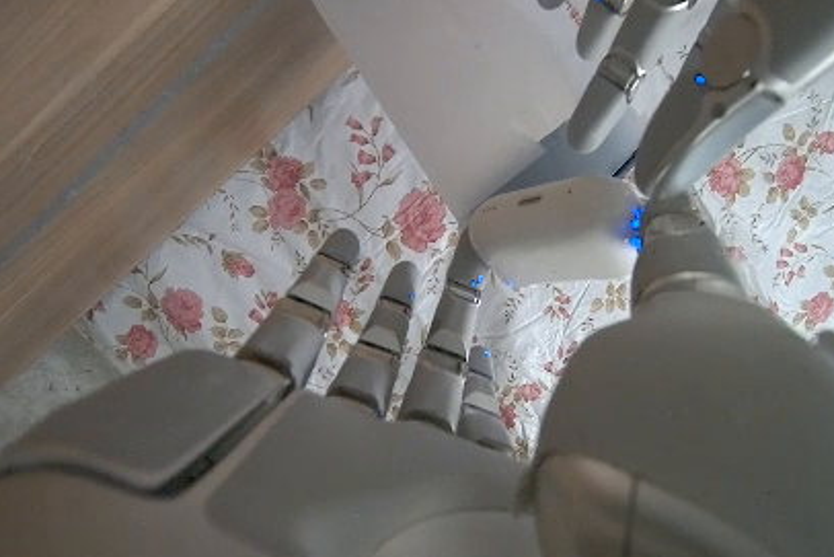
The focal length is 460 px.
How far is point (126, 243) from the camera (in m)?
0.556
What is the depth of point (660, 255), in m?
0.098
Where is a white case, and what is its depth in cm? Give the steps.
Pixel: (559, 239)
Edges: (552, 183), (560, 281)
Size in the image = √((560 - 552)² + (281 - 183)²) = 98 px
Real size ≈ 2.9 cm
Depth = focal length · real size / size in the image = 460 · 2.9 / 98 = 13.6 cm
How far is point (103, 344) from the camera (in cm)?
69.4
